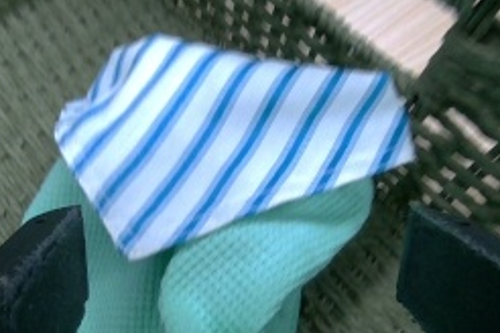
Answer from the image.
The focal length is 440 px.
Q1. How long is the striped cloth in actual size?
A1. About 9.8 centimetres.

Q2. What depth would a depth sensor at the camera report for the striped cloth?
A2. That's 14.4 centimetres.

